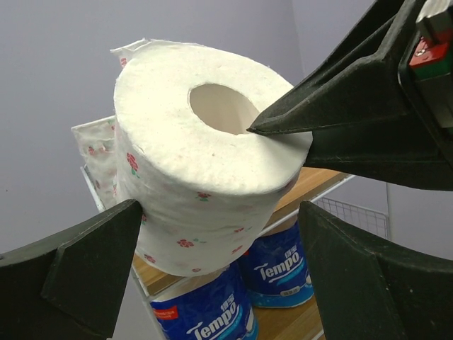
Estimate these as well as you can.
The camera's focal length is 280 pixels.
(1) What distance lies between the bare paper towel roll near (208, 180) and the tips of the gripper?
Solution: 44 millimeters
